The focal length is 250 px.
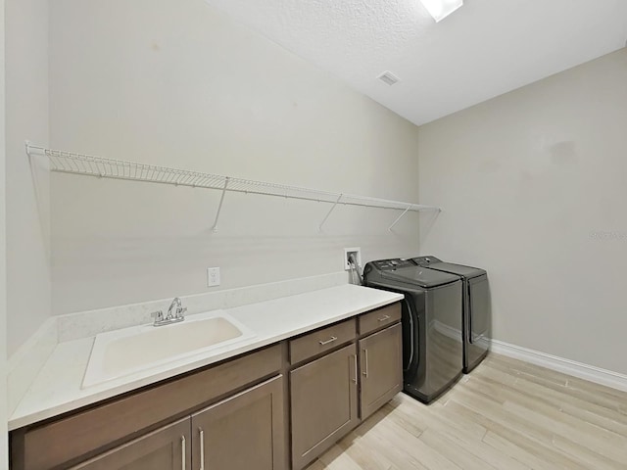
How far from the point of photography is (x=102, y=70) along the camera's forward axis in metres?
1.25

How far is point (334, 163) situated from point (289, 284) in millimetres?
1192

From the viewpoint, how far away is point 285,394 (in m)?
1.21

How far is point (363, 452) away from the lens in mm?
1476

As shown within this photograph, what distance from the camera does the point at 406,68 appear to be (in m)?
2.23

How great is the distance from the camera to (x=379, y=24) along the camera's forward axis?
69.7 inches

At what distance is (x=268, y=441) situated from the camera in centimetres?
113

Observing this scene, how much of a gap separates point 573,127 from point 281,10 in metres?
2.70

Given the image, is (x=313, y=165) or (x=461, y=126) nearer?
(x=313, y=165)

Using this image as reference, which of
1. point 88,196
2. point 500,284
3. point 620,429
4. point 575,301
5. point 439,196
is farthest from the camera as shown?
point 439,196

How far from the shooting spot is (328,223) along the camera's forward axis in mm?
2256

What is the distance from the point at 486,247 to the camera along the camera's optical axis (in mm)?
2770

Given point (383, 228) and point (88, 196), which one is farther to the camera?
point (383, 228)

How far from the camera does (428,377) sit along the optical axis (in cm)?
186

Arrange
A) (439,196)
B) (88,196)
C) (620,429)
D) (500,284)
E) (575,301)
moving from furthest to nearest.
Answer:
(439,196), (500,284), (575,301), (620,429), (88,196)

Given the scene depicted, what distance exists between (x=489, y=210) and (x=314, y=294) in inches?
87.4

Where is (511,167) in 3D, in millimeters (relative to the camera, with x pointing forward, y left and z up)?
(2594, -2080, 703)

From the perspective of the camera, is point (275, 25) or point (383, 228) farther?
point (383, 228)

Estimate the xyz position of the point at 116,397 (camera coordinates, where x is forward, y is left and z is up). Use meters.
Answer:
(0.79, 0.63, -0.51)

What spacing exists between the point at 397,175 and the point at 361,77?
1165 millimetres

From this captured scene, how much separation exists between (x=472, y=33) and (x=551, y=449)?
9.32 feet

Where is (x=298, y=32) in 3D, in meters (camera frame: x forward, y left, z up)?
(1.83, 0.11, 1.50)

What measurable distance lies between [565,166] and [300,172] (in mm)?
2451
